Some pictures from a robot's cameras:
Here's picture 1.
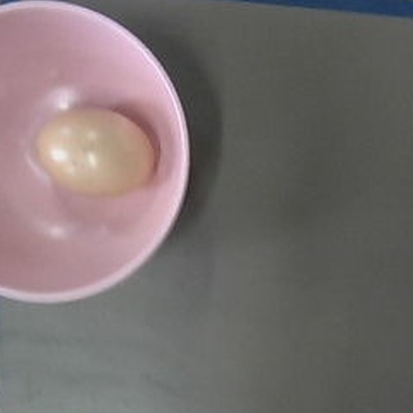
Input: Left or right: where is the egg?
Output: Left
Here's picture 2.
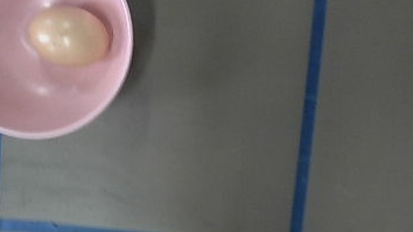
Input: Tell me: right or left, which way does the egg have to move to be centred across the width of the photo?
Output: Right
